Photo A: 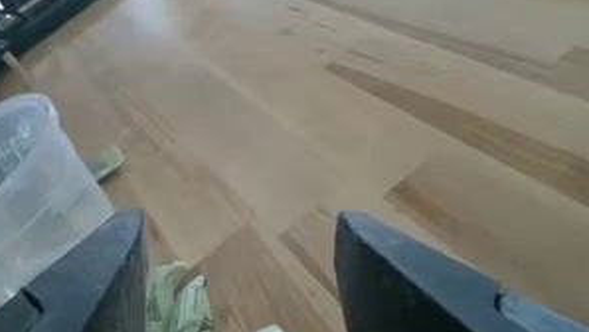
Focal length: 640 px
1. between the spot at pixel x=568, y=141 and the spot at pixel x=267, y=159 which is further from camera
The spot at pixel x=267, y=159.
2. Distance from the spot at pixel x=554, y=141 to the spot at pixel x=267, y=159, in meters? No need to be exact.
0.14 m.
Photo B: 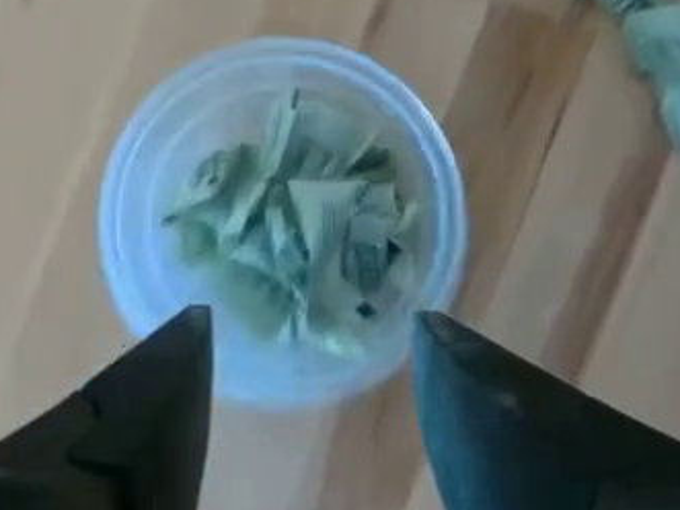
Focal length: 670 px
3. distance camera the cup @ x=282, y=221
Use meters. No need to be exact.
0.20 m.
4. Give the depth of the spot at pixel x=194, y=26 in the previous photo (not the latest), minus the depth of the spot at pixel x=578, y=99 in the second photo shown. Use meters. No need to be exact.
0.24 m.
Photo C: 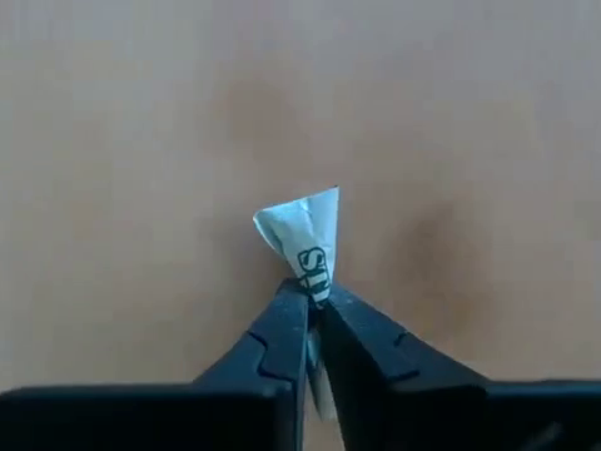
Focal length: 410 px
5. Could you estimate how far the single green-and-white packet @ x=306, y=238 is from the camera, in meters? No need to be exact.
0.09 m.
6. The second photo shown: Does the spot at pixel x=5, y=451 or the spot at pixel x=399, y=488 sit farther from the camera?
The spot at pixel x=399, y=488.
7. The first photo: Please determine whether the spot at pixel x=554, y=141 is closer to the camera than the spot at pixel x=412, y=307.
No.
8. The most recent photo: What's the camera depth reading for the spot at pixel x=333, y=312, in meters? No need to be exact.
0.09 m.
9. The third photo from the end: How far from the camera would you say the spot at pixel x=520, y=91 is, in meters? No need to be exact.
0.31 m.
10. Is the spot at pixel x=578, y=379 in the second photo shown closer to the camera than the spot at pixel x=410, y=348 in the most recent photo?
No.
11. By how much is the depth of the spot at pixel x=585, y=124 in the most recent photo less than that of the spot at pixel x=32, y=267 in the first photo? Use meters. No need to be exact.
0.19 m.
